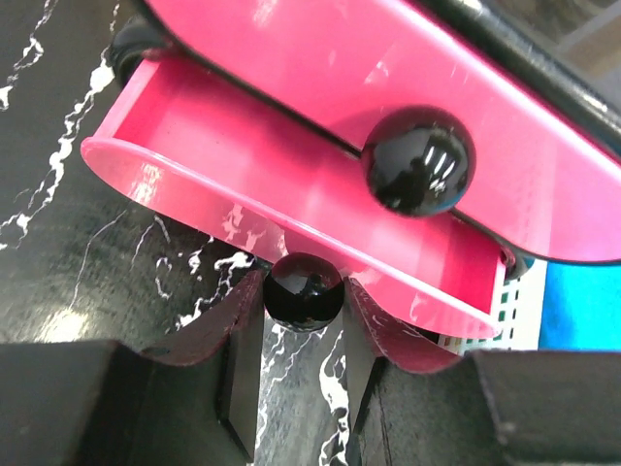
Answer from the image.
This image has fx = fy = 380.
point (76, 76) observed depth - 22cm
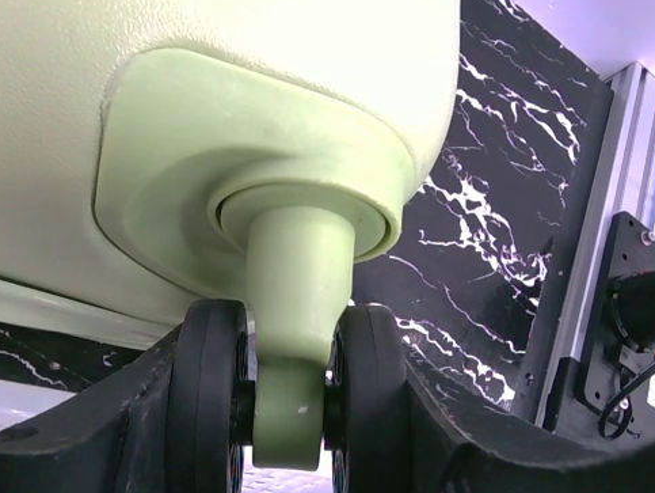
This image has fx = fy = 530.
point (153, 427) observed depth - 7cm
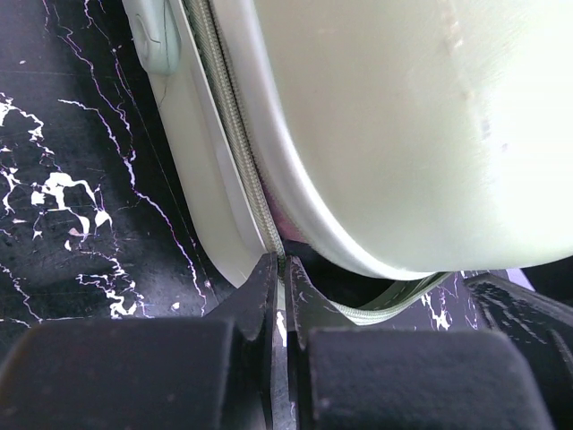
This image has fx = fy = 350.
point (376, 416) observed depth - 3cm
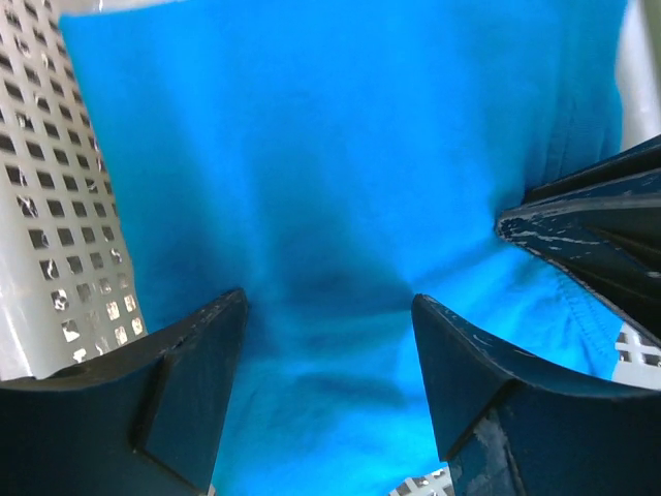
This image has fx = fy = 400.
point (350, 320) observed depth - 15cm
